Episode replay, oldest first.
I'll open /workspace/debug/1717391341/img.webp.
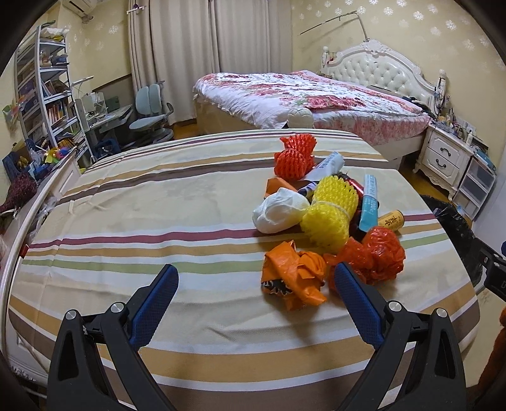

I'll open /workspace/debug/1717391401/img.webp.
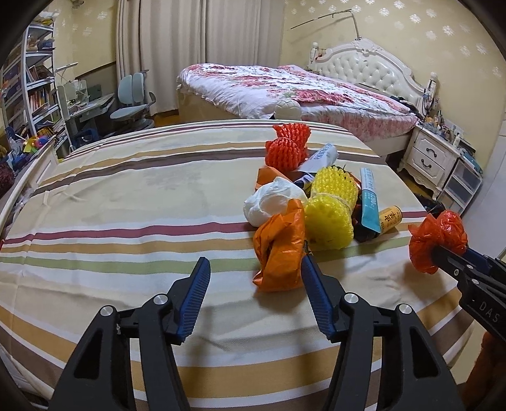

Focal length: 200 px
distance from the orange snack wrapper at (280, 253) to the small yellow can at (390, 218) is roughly 13.9 centimeters
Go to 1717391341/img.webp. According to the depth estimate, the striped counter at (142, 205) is 24.7 centimeters from the camera.
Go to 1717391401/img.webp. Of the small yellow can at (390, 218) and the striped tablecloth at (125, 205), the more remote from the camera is the striped tablecloth.
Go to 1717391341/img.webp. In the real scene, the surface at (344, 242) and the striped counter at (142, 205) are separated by 25.9 centimeters, point to point.
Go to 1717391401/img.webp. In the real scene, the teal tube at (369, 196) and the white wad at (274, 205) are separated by 10.4 centimeters, point to point.
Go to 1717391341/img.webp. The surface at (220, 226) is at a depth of 21.2 centimeters.
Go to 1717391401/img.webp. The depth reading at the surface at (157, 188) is 22.3 centimeters.
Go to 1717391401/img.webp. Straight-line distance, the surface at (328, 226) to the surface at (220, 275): 9.1 centimeters.
